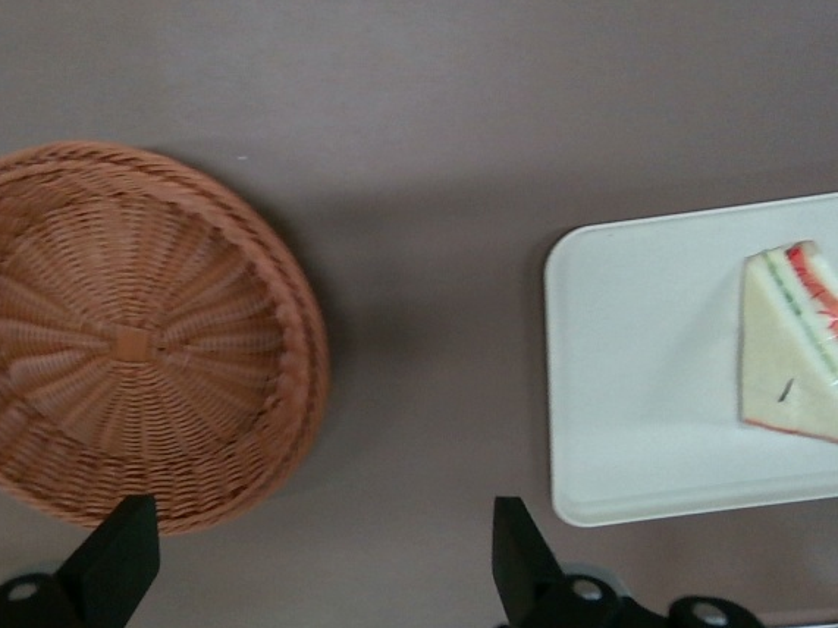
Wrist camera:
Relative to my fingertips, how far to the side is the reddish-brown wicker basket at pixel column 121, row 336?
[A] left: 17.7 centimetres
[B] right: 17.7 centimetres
A
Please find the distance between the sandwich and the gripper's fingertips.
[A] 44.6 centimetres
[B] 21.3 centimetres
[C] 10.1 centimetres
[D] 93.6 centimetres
A
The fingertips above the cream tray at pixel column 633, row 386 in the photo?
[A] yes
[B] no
B
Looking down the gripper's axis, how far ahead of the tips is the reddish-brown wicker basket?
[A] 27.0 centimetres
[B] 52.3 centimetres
A
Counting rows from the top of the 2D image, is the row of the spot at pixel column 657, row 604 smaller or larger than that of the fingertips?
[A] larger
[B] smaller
A
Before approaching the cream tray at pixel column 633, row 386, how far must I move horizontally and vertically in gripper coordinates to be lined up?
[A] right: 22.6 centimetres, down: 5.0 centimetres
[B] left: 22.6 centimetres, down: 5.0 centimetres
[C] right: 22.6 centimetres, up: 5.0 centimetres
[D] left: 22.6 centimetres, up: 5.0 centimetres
A
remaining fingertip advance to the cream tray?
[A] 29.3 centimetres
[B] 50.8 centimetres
A
